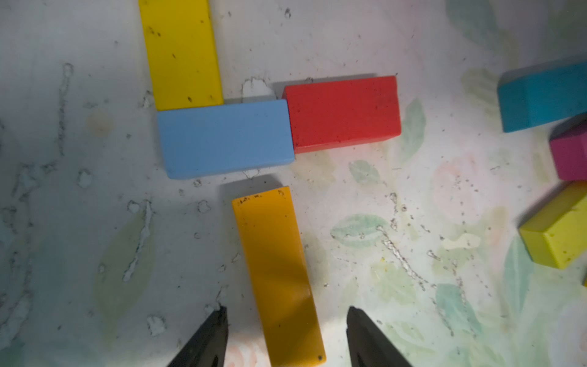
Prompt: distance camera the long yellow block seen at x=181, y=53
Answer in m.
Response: About 0.090 meters

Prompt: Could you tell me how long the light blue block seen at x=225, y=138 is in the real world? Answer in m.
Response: About 0.059 meters

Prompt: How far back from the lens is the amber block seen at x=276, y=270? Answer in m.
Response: About 0.095 meters

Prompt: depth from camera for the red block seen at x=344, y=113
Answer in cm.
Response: About 10.2 centimeters

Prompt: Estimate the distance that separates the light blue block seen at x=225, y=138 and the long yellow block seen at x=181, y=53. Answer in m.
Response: About 0.039 meters

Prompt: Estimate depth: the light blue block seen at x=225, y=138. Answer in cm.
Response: About 9.4 centimeters

